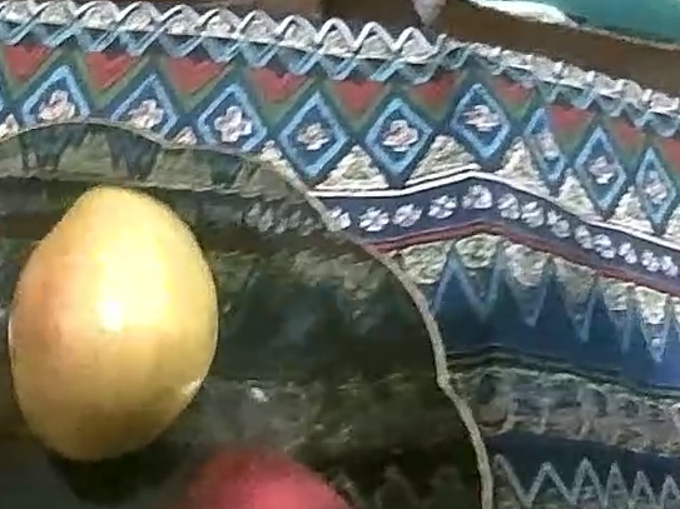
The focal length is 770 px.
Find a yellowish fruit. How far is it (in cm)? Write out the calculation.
Position in the image: (119, 302)
Opposite edges: (113, 186), (113, 455)
Size in pixels = 455 − 186 = 269 px
True size ≈ 8.0 cm
Depth = focal length × true size ÷ size in pixels = 770 × 8.0 ÷ 269 = 22.9 cm
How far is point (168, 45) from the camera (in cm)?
31.4
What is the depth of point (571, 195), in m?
0.31
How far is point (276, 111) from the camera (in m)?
0.32
